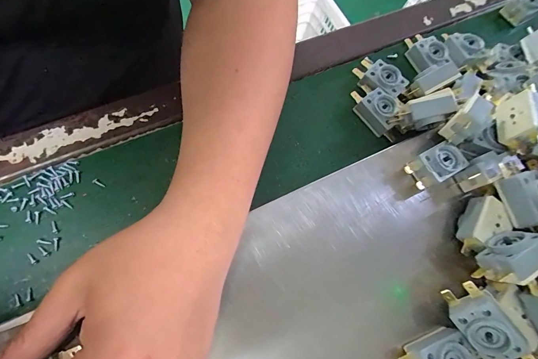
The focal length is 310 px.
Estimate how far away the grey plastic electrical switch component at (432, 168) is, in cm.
24.8
